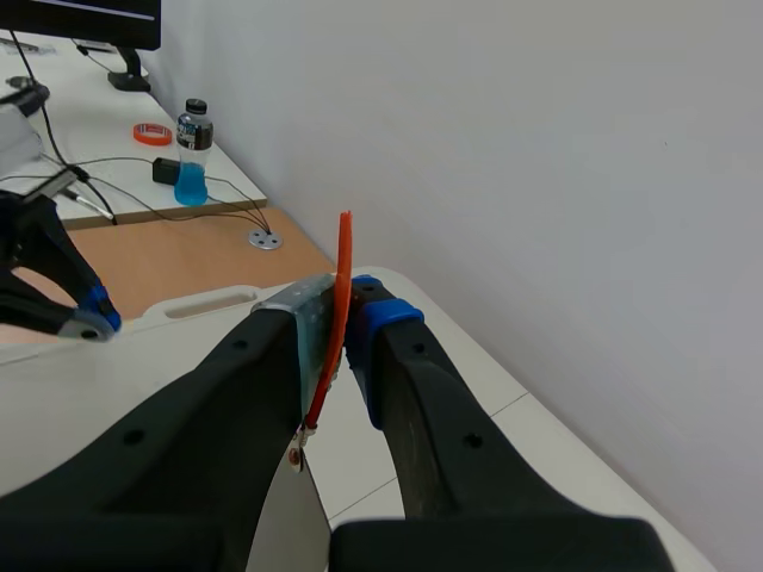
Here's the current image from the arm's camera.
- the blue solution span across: 6.1 cm
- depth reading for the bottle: 91.5 cm
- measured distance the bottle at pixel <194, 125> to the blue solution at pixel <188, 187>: 14.6 cm
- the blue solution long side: 9.2 cm
